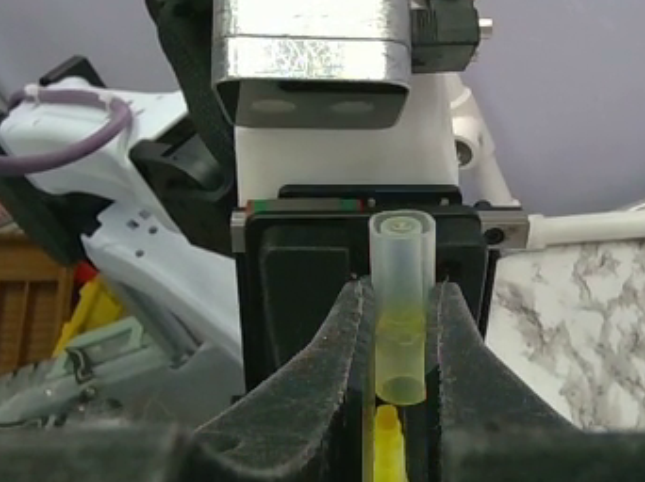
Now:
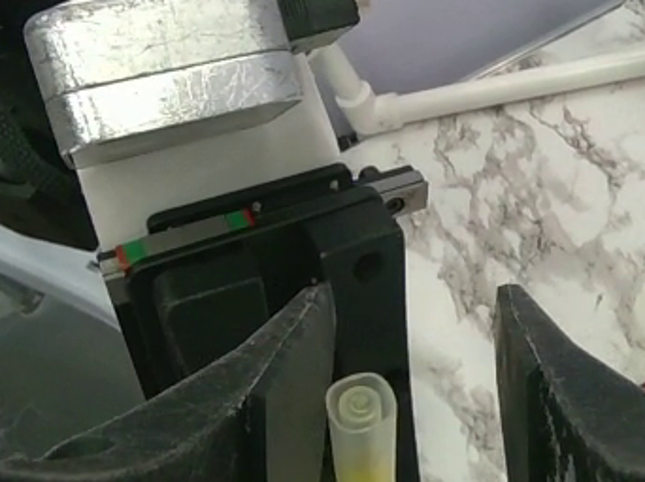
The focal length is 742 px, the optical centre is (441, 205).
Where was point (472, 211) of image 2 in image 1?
[603, 335]
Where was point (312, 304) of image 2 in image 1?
moved
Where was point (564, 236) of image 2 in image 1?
out of view
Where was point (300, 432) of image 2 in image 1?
on the gripper
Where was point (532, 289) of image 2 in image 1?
out of view
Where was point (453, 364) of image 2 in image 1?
hidden
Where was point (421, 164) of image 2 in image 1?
[558, 284]
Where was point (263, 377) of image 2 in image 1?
on the gripper
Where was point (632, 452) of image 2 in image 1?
on the gripper
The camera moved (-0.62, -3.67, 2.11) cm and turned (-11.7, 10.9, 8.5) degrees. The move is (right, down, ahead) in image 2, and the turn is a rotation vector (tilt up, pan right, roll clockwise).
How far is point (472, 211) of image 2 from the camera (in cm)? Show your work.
Same point in image 1: (603, 335)
Lens distortion: small
With the camera's turn undone = (603, 335) rotated by (11.7, -10.9, -8.5) degrees = (464, 167)
Parallax in y = 167 - 211 = -44 px
Pixels from centre = 167 - 205 = -38 px
Depth = (focal length · move down - pixels from centre · move ahead) / parallax = (742 · (-3.67) - (-38) · 2.11) / (-44) = (-2723.14 - (-80.18)) / (-44) = -2642.96 / (-44) = 60.1 cm
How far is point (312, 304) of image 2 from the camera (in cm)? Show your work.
Same point in image 1: it moved, so can't triangulate
Depth ≈ 13.1 cm
